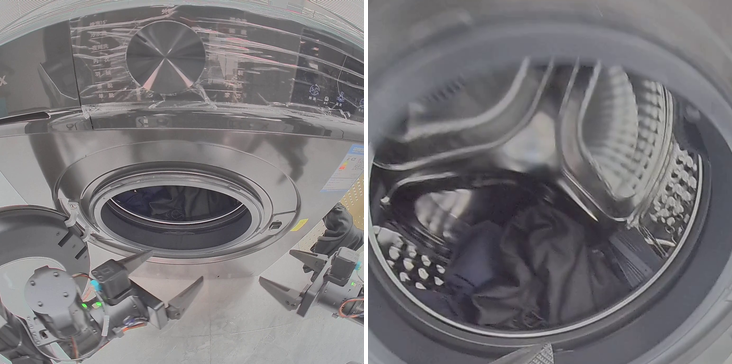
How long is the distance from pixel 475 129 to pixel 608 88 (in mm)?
200

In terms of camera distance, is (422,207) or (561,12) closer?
(561,12)

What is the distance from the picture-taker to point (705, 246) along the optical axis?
228mm

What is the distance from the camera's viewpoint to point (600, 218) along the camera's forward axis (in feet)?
1.67

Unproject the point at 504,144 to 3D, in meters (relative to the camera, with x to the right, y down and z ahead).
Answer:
(-0.066, -0.052, 0.409)

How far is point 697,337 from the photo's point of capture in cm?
25.4

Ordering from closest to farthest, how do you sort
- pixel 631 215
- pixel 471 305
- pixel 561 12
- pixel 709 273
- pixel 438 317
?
pixel 561 12
pixel 709 273
pixel 438 317
pixel 471 305
pixel 631 215

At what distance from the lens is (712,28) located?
110 mm

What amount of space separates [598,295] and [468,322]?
0.16 m

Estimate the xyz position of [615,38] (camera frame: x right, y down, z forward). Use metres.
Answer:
(0.023, -0.059, 0.104)

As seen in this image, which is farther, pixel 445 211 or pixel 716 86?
pixel 445 211

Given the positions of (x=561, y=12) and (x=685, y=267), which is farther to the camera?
(x=685, y=267)

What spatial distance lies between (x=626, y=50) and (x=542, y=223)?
0.28 meters

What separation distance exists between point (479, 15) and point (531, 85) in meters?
0.29

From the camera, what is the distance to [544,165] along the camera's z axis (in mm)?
433

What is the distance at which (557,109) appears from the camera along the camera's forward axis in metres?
0.40

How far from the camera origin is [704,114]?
129mm

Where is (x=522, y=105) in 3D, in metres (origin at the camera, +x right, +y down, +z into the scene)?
(-0.041, -0.102, 0.385)

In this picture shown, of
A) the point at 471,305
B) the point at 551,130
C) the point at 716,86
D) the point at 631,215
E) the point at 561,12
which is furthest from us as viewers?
the point at 631,215

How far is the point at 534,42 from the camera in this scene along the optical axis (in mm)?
103

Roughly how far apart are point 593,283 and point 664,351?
0.13 meters

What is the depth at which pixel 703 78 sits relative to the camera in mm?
117

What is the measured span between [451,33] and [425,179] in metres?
0.37
